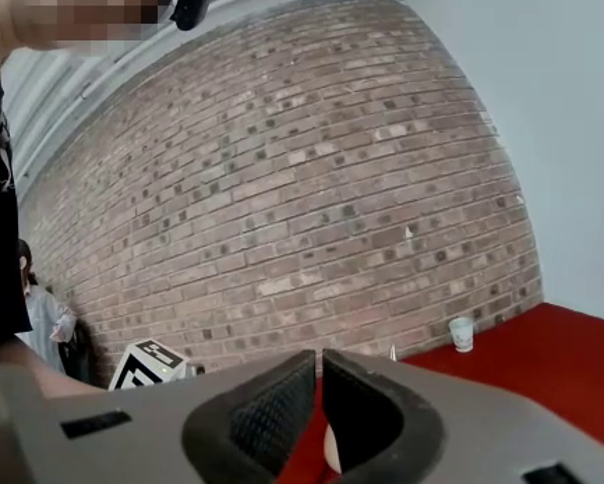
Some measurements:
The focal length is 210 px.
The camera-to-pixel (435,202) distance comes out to 62.9 centimetres.
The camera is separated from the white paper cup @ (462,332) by 49.0 centimetres.
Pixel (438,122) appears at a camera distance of 64.0 centimetres.
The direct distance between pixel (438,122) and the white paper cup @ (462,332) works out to 73.8 centimetres.
